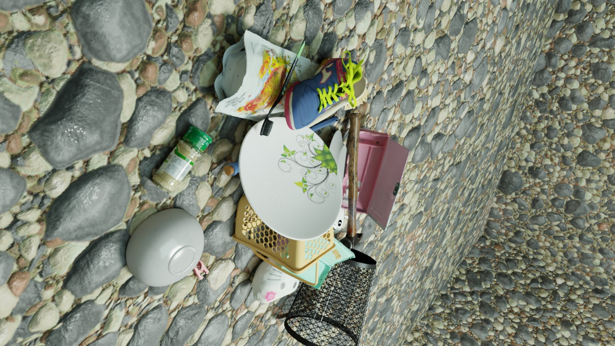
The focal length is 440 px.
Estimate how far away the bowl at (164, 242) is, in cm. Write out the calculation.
Endpoints: (126, 247), (204, 247)
Real span ≈ 13.0 cm
Span in pixels = 204 − 126 = 78 px
Depth = focal length × real span / span in pixels = 440 × 13.0 / 78 = 73.3 cm
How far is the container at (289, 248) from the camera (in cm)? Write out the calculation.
Endpoints: (236, 211), (333, 248)
Real span ≈ 20.9 cm
Span in pixels = √((333 − 236)² + (248 − 211)²) = 104 px
Depth = focal length × real span / span in pixels = 440 × 20.9 / 104 = 88.4 cm
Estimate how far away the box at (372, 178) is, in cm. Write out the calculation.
Endpoints: (385, 133), (360, 212)
Real span ≈ 21.4 cm
Span in pixels = √((385 − 360)² + (212 − 133)²) = 83 px
Depth = focal length × real span / span in pixels = 440 × 21.4 / 83 = 113.4 cm
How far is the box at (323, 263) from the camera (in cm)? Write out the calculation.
Endpoints: (278, 268), (354, 255)
Real span ≈ 17.6 cm
Span in pixels = √((354 − 278)² + (268 − 255)²) = 77 px
Depth = focal length × real span / span in pixels = 440 × 17.6 / 77 = 100.6 cm
